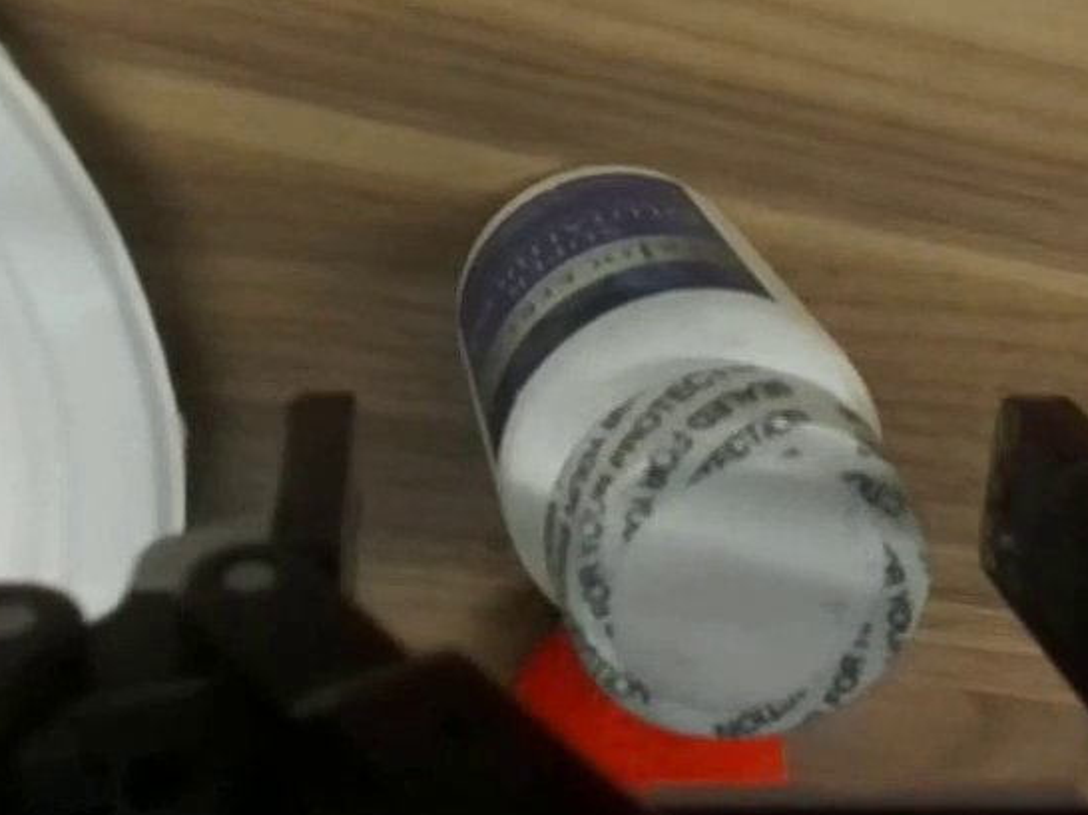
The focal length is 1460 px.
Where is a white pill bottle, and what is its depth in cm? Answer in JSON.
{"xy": [718, 541], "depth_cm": 15.2}
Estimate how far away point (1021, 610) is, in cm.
15.5
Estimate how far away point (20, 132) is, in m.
0.196
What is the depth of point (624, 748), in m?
0.217
